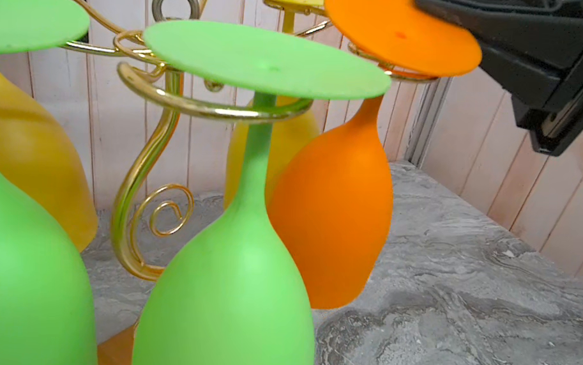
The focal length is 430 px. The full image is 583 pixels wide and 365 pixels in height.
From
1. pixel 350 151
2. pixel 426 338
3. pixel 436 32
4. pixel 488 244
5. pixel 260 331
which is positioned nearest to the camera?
pixel 260 331

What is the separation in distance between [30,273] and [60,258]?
0.015 m

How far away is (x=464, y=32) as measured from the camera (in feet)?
0.640

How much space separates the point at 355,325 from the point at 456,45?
1.316ft

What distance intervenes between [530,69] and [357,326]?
0.387 m

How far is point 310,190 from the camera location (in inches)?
8.75

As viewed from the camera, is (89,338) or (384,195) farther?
(384,195)

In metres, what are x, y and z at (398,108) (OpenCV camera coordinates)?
(0.228, -0.146, 0.925)

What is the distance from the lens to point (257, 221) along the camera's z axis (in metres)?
0.158

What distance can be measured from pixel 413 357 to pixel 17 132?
1.460 ft

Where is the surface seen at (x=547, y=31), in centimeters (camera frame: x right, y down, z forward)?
(10.8, -5.9, 18.3)

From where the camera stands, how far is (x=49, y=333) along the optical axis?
0.165 metres

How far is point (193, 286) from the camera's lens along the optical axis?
15.3 centimetres

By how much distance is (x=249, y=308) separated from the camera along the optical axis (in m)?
0.151

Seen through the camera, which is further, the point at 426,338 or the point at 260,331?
the point at 426,338

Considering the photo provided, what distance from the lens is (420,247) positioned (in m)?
0.681

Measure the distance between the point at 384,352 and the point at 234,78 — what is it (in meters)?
0.454

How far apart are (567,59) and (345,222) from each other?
0.120m

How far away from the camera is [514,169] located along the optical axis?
0.837m

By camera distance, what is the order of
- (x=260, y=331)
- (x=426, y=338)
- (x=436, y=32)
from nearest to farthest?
(x=260, y=331), (x=436, y=32), (x=426, y=338)

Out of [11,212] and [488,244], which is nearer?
[11,212]

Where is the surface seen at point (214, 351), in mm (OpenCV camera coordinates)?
(-27, 56, 150)

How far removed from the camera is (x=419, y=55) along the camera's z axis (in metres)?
0.167
